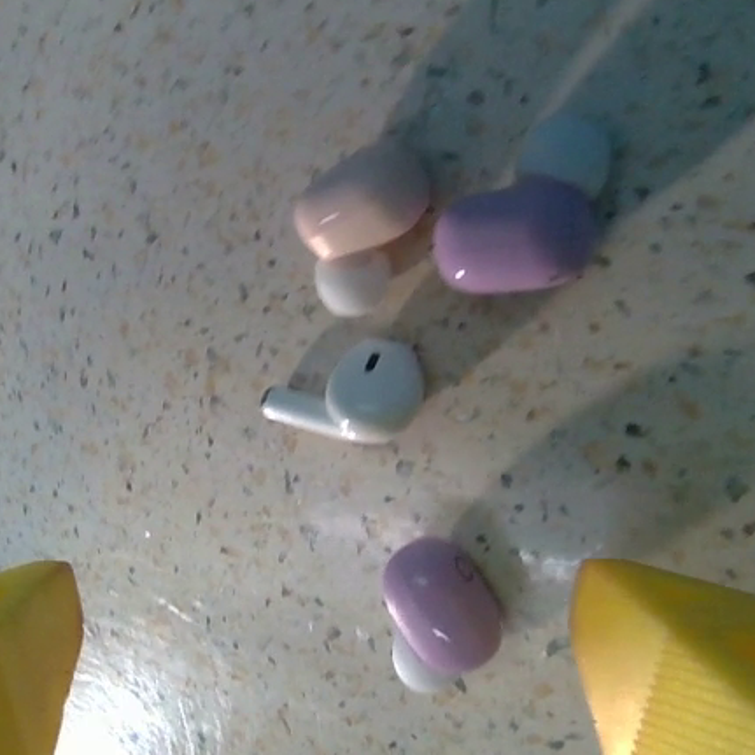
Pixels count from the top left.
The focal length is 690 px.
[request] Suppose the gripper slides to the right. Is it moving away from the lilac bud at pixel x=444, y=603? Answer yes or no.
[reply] No.
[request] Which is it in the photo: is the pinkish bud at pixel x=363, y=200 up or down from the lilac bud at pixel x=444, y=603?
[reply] Up.
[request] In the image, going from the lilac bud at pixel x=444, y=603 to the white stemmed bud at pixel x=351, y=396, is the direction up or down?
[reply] Up.
